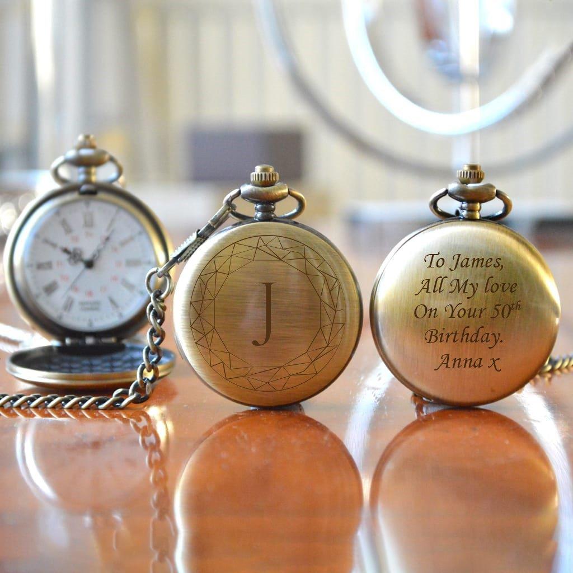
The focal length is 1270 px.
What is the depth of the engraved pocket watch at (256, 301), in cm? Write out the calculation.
Edge pixels: (198, 231), (341, 374)
Physical span ≈ 4.9 cm
Span in pixels = √((341 − 198)² + (374 − 231)²) = 202 px
Depth = focal length × physical span / span in pixels = 1270 × 4.9 / 202 = 30.8 cm
